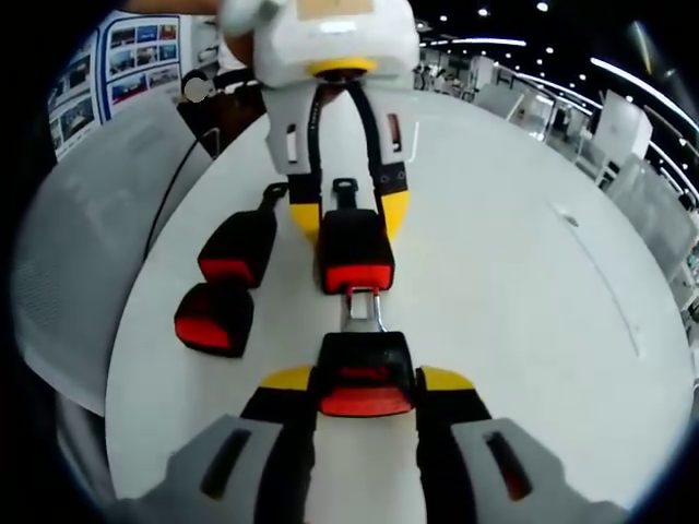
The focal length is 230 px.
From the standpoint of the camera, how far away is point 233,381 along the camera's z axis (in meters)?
0.119

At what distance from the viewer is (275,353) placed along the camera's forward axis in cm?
13.5

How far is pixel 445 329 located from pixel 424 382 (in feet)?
0.222

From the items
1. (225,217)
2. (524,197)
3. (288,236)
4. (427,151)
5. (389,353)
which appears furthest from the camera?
(427,151)

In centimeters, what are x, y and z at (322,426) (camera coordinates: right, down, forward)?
(-1.9, 8.9, 10.7)

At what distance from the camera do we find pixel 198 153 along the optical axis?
311 mm

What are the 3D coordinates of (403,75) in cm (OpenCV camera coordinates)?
(2.7, -11.4, 10.0)

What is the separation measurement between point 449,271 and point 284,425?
16.5cm

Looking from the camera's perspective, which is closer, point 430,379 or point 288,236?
point 430,379

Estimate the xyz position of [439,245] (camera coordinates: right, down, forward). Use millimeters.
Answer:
(75, -21, 201)

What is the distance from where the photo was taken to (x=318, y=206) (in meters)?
0.157

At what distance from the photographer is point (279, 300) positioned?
16.0cm

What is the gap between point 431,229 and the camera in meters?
0.215

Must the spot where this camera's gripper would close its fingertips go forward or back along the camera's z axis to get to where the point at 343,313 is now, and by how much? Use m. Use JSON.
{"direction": "forward", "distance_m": 0.029}

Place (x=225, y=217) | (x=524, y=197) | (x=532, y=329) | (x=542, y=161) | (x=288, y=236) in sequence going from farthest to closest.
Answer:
(x=542, y=161) > (x=524, y=197) > (x=225, y=217) > (x=288, y=236) > (x=532, y=329)

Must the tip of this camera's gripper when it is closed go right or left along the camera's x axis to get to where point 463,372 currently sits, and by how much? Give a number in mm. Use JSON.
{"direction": "right", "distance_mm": 65}

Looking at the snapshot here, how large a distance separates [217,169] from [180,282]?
0.242 m

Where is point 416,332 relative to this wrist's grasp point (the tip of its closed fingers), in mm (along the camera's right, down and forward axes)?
(36, -19, 22)

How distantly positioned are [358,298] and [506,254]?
0.156 metres

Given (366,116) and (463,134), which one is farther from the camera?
(463,134)

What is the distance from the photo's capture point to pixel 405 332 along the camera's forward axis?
0.147 meters

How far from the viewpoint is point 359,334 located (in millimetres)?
125

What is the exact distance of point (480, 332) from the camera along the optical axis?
0.146m

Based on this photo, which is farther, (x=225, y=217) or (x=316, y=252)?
(x=225, y=217)

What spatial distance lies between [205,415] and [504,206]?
37.3 cm

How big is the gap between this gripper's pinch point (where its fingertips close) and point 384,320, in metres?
0.041

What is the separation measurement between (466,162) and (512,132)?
0.635 meters
